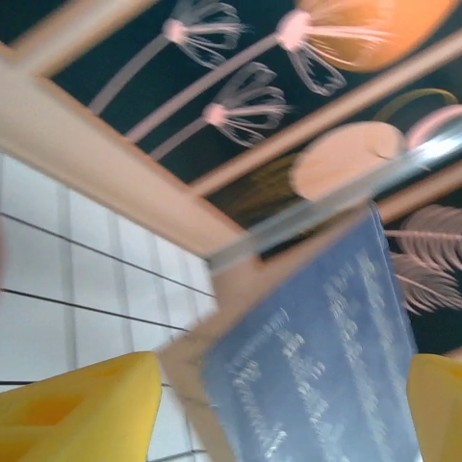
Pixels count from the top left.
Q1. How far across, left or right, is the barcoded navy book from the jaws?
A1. 0.8 centimeters to the right

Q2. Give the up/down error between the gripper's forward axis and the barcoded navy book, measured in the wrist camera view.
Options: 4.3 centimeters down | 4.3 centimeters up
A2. 4.3 centimeters down

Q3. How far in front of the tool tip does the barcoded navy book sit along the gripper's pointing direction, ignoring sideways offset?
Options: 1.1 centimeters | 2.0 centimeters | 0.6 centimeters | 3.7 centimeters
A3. 3.7 centimeters

